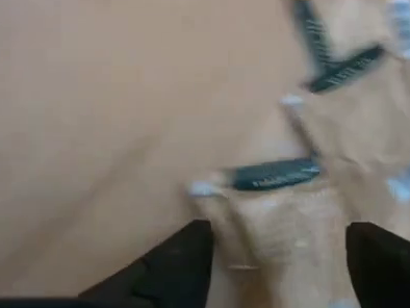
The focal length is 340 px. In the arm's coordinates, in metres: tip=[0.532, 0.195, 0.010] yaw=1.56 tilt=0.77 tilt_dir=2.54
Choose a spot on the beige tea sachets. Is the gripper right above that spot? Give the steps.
Beige tea sachets: pixel (297, 227)
Where the gripper would land: (278, 227)
Gap right in the picture ≈ 0.004 m
Gap up in the picture ≈ 0.000 m
Picture right, in the arm's axes = (cos(yaw), sin(yaw)) = (cos(1.56), sin(1.56)) = (0.011, 1.000)
Picture up, in the arm's axes = (-sin(yaw), cos(yaw)) = (-1.000, 0.011)
Move = gap right × picture right + gap up × picture up = 0.004 × (0.011, 1.000) + 0.000 × (-1.000, 0.011) = (0.000, 0.004) m
New position = tip + move = (0.532, 0.195) + (0.000, 0.004) = (0.532, 0.199) m
Distance to move = √(0.000² + 0.004²) = 0.004 m
Lined up (within 0.02 m)? 0.004 < 0.02, so yes
